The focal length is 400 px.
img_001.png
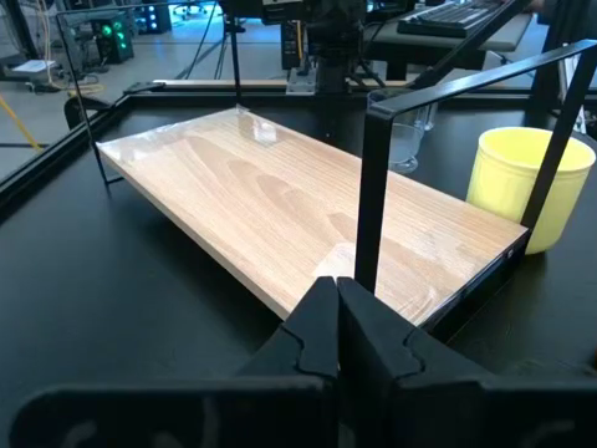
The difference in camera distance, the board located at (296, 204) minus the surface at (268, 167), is -2.3 inches.
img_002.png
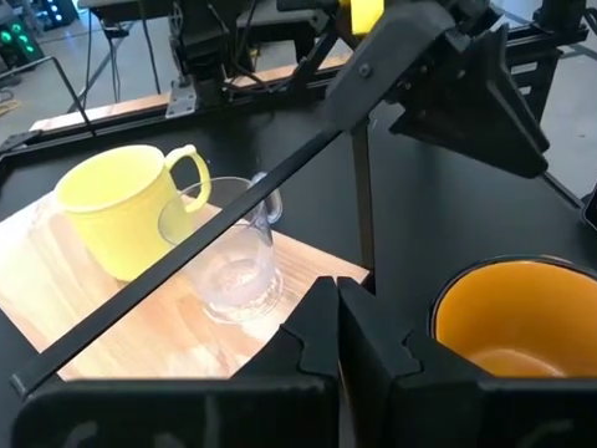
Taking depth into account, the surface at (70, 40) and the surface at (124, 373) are 226.7 inches apart.
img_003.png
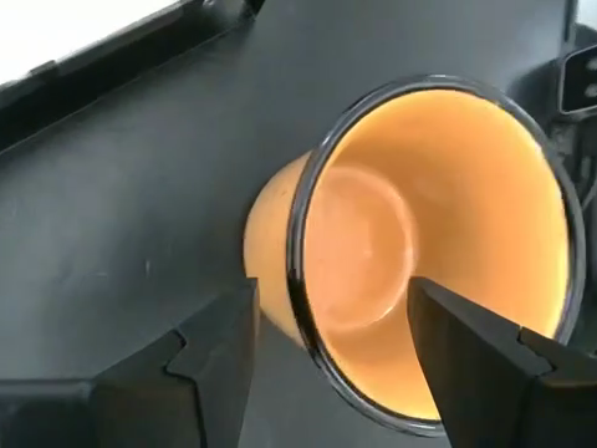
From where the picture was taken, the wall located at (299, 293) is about 4.3 inches away.
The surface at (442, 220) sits 7.5 inches from the camera.
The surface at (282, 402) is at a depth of 7.8 inches.
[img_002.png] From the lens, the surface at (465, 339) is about 10.4 inches away.
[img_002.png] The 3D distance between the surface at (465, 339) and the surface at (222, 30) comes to 21.9 inches.
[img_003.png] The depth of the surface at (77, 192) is 6.7 inches.
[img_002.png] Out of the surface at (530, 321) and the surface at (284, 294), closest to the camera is the surface at (530, 321).
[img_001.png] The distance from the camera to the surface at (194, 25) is 216.8 inches.
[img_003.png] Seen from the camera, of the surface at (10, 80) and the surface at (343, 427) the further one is the surface at (343, 427).
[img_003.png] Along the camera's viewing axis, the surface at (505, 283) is 6.3 inches out.
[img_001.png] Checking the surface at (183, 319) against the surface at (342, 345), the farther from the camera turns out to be the surface at (183, 319).
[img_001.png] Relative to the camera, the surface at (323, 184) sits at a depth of 15.0 inches.
